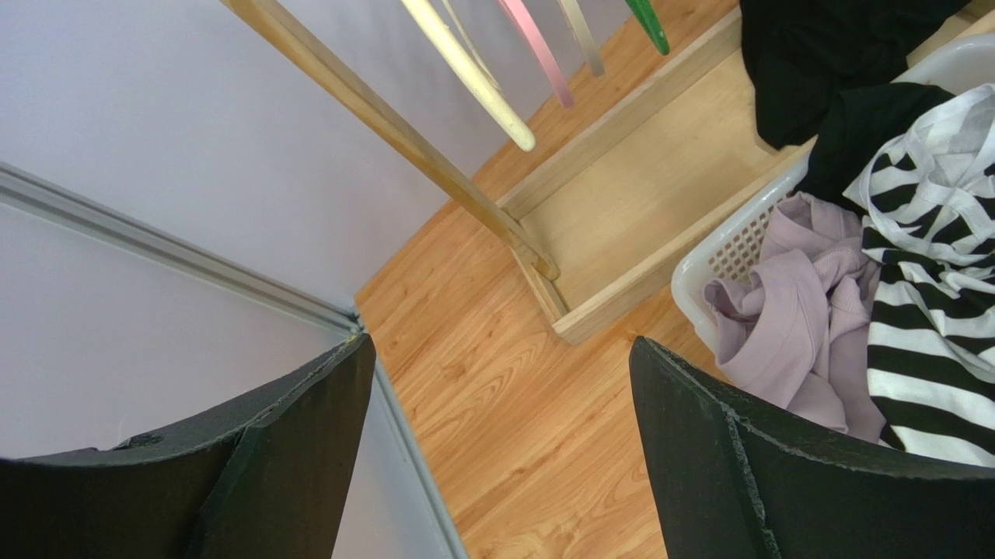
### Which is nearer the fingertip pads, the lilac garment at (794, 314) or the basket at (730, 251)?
the lilac garment

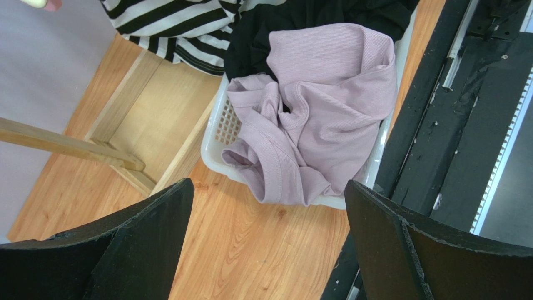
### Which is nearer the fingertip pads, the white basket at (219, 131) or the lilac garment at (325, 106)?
the lilac garment

